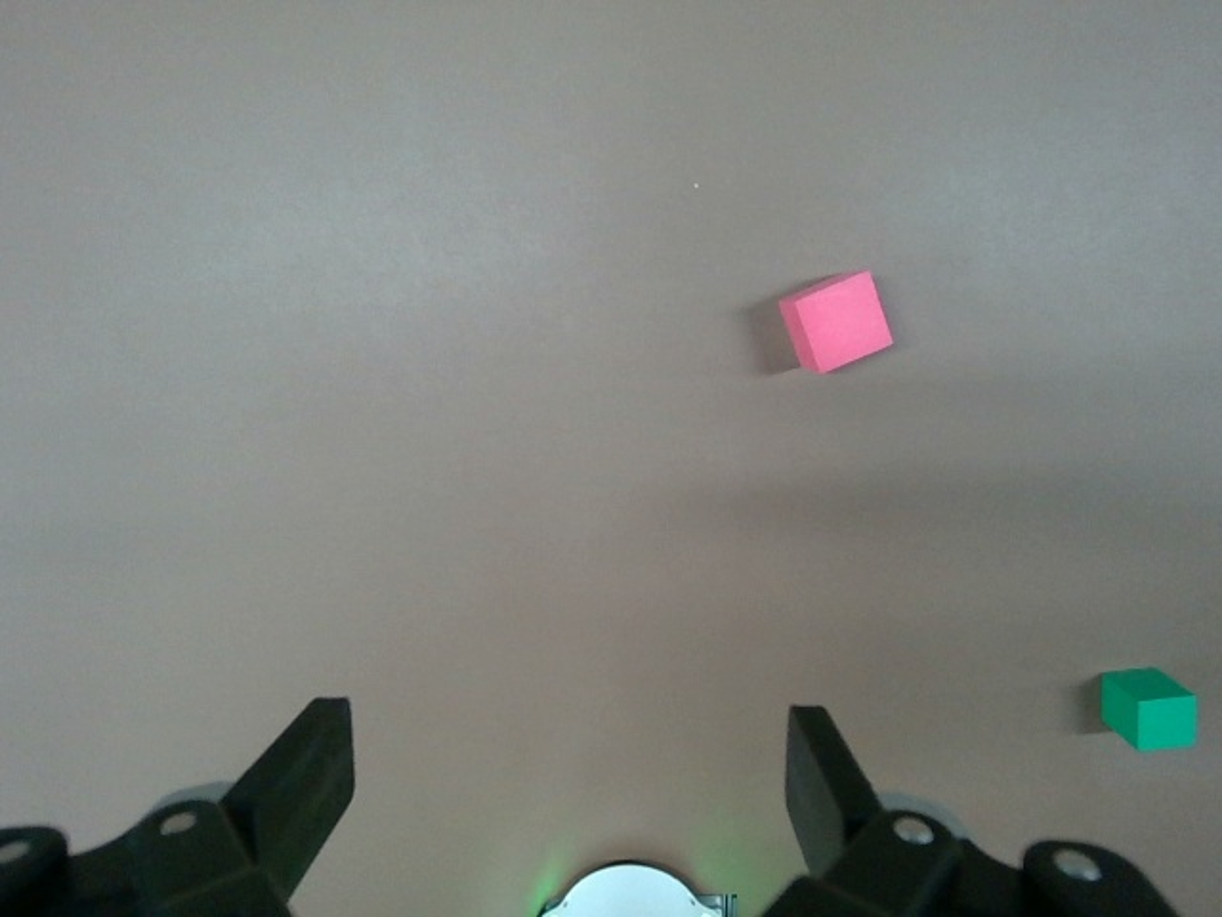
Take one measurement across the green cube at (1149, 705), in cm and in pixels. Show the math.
Real size: about 7.1 cm
Opposite edges: (1149, 669), (1149, 749)
Apparent size = 749 - 669 = 80 px
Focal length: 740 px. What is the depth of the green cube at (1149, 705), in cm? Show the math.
Distance = focal length * real size / apparent size = 740 * 7.1 / 80 = 65.7 cm
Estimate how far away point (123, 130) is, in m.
0.586
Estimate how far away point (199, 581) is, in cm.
67.1
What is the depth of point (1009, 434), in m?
0.632
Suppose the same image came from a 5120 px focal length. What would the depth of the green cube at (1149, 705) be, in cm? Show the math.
Distance = focal length * real size / apparent size = 5120 * 7.1 / 80 = 454.4 cm
